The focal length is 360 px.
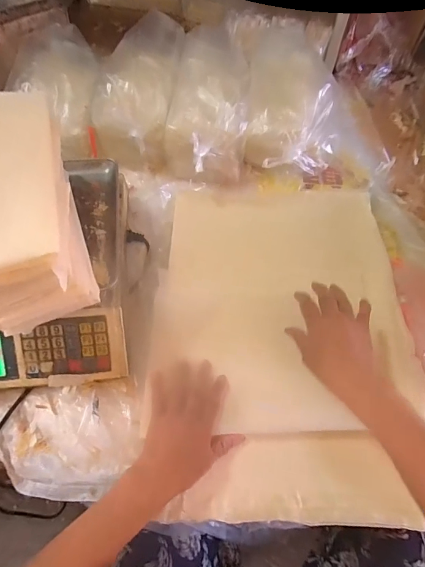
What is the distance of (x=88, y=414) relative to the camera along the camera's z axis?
44.9cm

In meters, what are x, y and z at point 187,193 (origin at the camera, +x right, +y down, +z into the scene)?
(-0.045, -0.161, 0.647)

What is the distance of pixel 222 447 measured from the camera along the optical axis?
0.439m

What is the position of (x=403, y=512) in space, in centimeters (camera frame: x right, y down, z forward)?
(21.5, 25.7, 40.8)

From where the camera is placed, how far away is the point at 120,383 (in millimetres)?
482

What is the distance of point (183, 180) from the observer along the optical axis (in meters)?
0.664

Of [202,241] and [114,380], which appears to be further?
[202,241]

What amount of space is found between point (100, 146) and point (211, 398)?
1.603 ft

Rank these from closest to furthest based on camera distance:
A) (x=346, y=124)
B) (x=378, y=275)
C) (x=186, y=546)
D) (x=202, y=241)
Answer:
(x=186, y=546) < (x=378, y=275) < (x=202, y=241) < (x=346, y=124)

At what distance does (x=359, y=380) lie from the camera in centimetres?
36.4

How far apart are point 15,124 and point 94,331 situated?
26.0 cm

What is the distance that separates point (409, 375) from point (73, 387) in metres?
0.442

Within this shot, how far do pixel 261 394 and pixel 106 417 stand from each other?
0.666ft

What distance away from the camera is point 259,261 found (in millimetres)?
616

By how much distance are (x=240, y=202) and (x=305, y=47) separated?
0.330 m

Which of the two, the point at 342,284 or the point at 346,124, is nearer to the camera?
the point at 342,284

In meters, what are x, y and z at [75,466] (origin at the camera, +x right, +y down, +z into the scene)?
(-0.169, 0.225, 0.447)

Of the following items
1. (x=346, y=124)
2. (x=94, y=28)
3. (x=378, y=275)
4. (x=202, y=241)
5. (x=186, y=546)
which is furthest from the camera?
(x=94, y=28)

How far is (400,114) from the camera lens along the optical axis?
772 mm

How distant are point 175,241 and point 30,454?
1.163 feet

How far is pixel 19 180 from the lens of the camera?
0.396 m

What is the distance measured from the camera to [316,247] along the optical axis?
61.4cm

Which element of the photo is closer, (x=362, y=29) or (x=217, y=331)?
(x=217, y=331)
